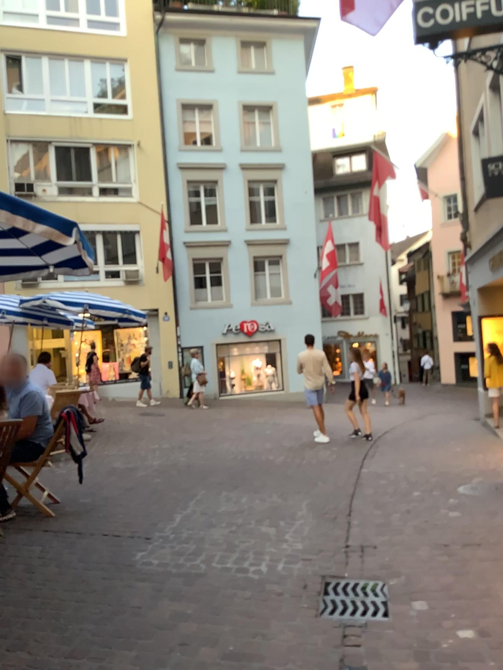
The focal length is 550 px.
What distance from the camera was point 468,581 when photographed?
3.12 meters

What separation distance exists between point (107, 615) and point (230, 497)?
211 cm

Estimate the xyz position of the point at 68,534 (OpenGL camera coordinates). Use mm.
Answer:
(-1330, -1507, -4023)

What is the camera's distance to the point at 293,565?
348cm

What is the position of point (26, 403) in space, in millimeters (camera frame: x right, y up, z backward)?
(-1851, -623, -4551)

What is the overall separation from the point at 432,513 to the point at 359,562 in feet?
3.55

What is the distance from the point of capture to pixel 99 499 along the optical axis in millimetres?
4855

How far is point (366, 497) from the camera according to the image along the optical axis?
479 cm

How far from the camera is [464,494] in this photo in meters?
4.64

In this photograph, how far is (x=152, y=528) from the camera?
4137mm

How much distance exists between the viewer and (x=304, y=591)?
3121 mm

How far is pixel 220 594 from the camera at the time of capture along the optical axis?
10.1 ft

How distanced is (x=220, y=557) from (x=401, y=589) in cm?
116

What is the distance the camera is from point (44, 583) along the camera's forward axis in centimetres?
321

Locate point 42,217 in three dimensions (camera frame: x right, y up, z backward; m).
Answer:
(-1.03, 0.55, -2.73)
